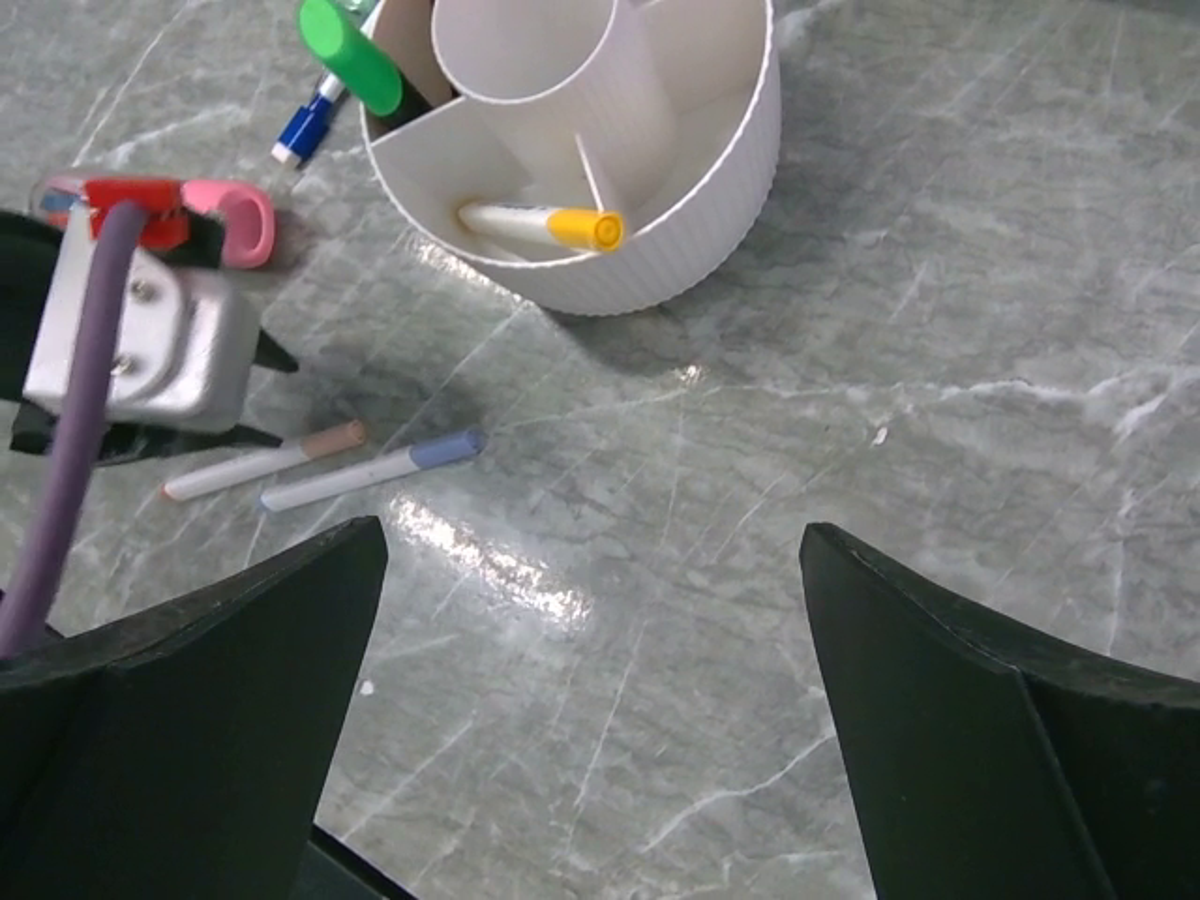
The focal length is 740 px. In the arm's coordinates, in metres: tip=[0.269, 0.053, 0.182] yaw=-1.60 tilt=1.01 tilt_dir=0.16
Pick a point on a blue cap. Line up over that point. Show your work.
Blue cap: at (464, 445)
Where the gripper would land: (721, 532)
Error right in the picture ≈ -0.117 m
Error up in the picture ≈ 0.040 m
Picture right, in the arm's axes = (cos(yaw), sin(yaw)) = (cos(-1.60), sin(-1.60)) = (-0.029, -1.000)
Picture up, in the arm's axes = (-sin(yaw), cos(yaw)) = (1.000, -0.029)
Move = error right × picture right + error up × picture up = -0.117 × (-0.029, -1.000) + 0.040 × (1.000, -0.029) = (0.043, 0.116) m
Target = tip + move = (0.269, 0.053) + (0.043, 0.116) = (0.312, 0.169) m
Length of the move = √(0.043² + 0.116²) = 0.124 m
Lined up before the move (within 0.02 m)? 0.124 ≥ 0.02, so no
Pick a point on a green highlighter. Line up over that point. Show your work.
Green highlighter: at (330, 36)
Where the gripper would land: (721, 532)
Error right in the picture ≈ -0.096 m
Error up in the picture ≈ 0.151 m
Picture right, in the arm's axes = (cos(yaw), sin(yaw)) = (cos(-1.60), sin(-1.60)) = (-0.029, -1.000)
Picture up, in the arm's axes = (-sin(yaw), cos(yaw)) = (1.000, -0.029)
Move = error right × picture right + error up × picture up = -0.096 × (-0.029, -1.000) + 0.151 × (1.000, -0.029) = (0.154, 0.092) m
Target = tip + move = (0.269, 0.053) + (0.154, 0.092) = (0.423, 0.145) m
Length of the move = √(0.154² + 0.092²) = 0.179 m
Lined up before the move (within 0.02 m)? 0.179 ≥ 0.02, so no
